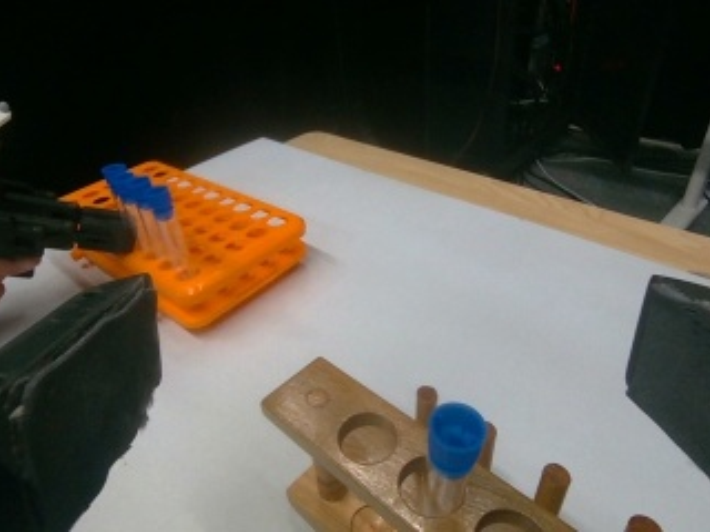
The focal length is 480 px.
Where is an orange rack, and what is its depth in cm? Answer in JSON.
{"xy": [245, 236], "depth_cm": 38.5}
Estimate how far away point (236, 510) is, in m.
0.251
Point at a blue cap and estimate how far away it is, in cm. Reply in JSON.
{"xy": [455, 422], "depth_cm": 14.3}
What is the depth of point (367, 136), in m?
1.752
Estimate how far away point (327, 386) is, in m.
0.204
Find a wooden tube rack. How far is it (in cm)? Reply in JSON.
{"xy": [362, 437], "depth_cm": 19.1}
